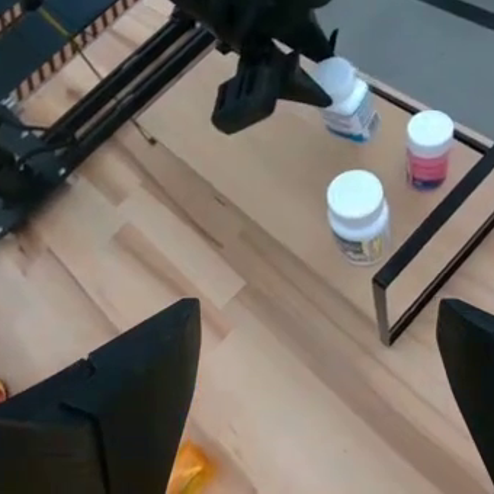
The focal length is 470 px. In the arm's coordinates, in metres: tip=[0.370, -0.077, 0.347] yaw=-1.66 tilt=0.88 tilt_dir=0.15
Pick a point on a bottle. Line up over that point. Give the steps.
Bottle: pixel (359, 209)
Where the gripper would land: (400, 440)
Offset right in the image ≈ -0.007 m
Offset up in the image ≈ 0.153 m
Image right, in the arm's axes = (cos(yaw), sin(yaw)) = (cos(-1.66), sin(-1.66)) = (-0.089, -0.996)
Image up, in the arm's axes = (-sin(yaw), cos(yaw)) = (0.996, -0.089)
Move = offset right × image right + offset up × image up = -0.007 × (-0.089, -0.996) + 0.153 × (0.996, -0.089) = (0.153, -0.007) m
Goal = tip + move = (0.370, -0.077) + (0.153, -0.007) = (0.523, -0.084) m
Length of the move = √(0.153² + (-0.007)²) = 0.153 m
Already lined up (within 0.02 m)? 0.153 ≥ 0.02, so no
